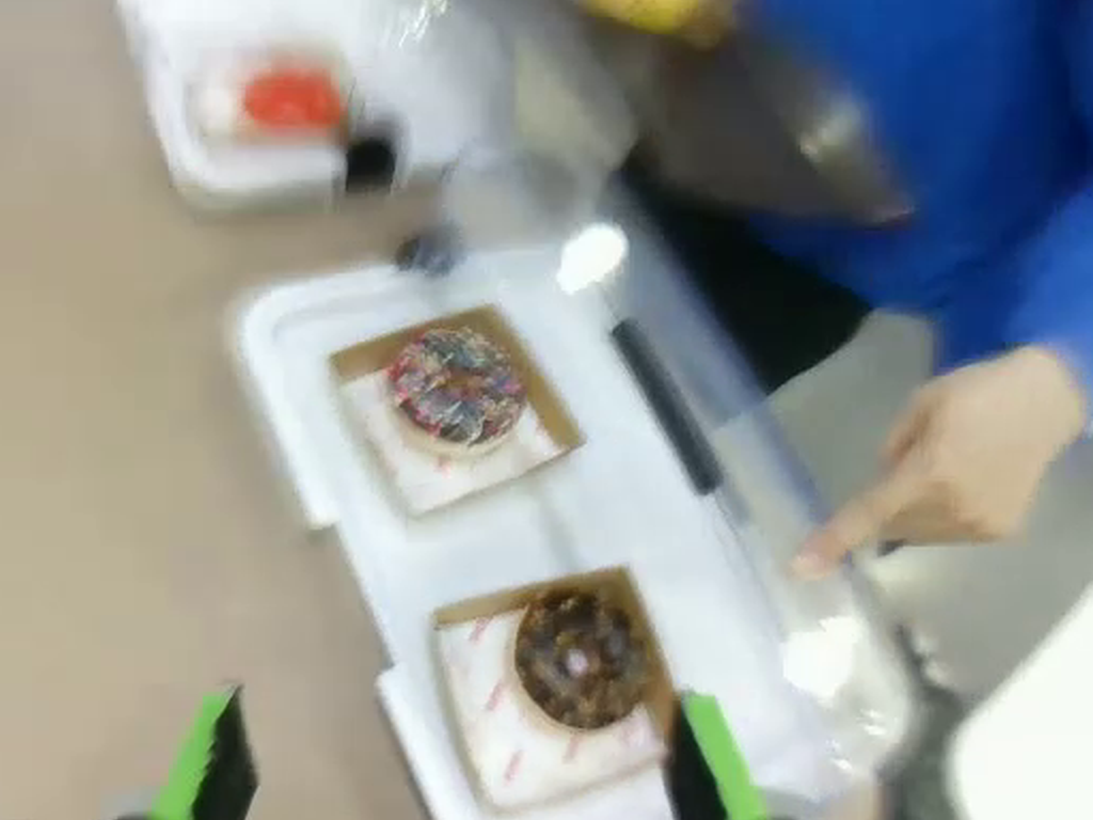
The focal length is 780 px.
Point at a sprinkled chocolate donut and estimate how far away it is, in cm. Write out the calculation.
Location: (457, 391)
Endpoints: (410, 342), (504, 436)
Span in the image = sqrt((504 - 410)^2 + (436 - 342)^2) = 133 px
Physical span ≈ 9.1 cm
Distance from the camera = focal length * physical span / span in the image = 780 * 9.1 / 133 = 53.4 cm
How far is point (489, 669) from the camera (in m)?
0.471
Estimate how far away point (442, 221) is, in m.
0.533
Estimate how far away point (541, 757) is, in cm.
45.9
